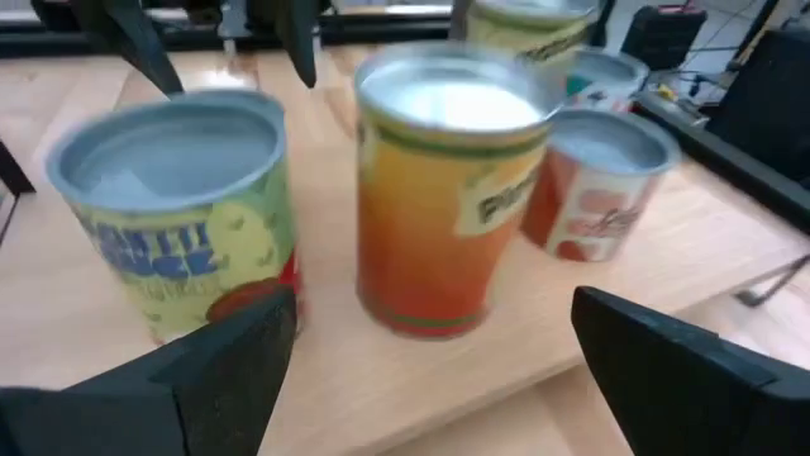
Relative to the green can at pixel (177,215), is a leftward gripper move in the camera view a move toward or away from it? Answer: toward
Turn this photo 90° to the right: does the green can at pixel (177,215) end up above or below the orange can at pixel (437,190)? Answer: above
